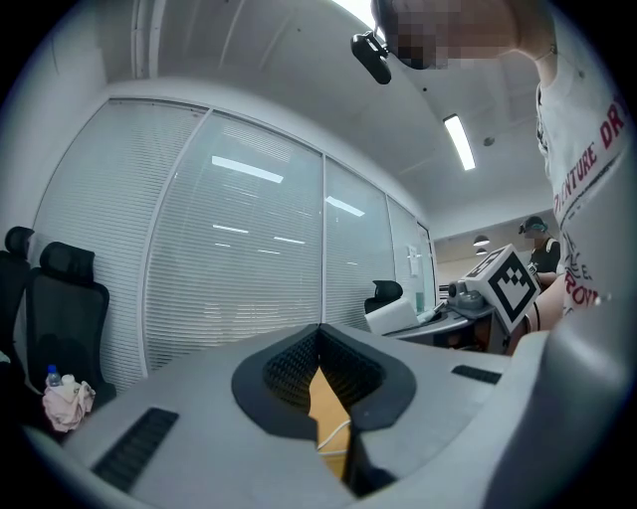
what is distance of pixel 367,170 to the camera
Options: 0.92 m | 1.84 m
Answer: 1.84 m
what is distance of pixel 346,195 to the camera
Options: 0.98 m | 1.44 m
Answer: 1.44 m
what is distance of pixel 372,245 to the camera
Options: 1.54 m | 0.54 m | 0.91 m | 0.32 m
Answer: 1.54 m
what is distance of pixel 268,185 to the camera
Options: 0.98 m | 1.69 m | 0.57 m
Answer: 0.98 m
what is distance of pixel 274,146 to the camera
Options: 1.06 m | 0.50 m
Answer: 1.06 m
what is distance of pixel 398,159 to the camera
Options: 1.67 m | 1.08 m | 0.70 m | 2.58 m
Answer: 2.58 m
